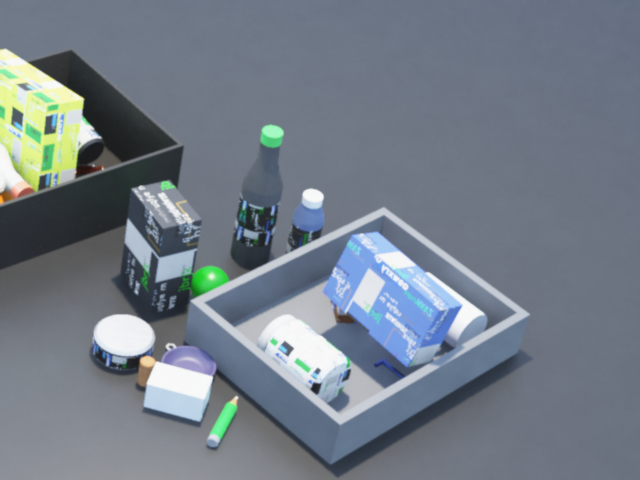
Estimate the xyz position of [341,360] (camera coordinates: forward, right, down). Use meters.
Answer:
(2.474, 0.030, 0.165)

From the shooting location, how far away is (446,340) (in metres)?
2.638

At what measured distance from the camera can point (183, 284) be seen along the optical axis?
260.3 cm

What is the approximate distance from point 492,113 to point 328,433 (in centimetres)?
95.9

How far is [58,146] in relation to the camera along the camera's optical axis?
265.7cm

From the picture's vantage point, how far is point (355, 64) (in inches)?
127.20

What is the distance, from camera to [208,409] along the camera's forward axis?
97.20 inches

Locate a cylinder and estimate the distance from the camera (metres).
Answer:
(145, 370), 2.462 metres

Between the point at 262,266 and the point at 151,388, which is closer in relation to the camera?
the point at 151,388

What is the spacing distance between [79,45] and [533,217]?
2.762 feet

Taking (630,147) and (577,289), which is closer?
(577,289)

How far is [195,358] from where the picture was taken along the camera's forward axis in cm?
253.7

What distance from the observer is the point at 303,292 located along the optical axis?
8.848 feet

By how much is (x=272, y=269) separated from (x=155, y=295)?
0.173 m

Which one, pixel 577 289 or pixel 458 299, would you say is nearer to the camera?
pixel 458 299

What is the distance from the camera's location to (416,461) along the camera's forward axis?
2.458 m

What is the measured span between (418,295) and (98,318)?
46.3 cm

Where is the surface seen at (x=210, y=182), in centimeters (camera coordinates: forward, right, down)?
(287.9, -17.5, -9.2)
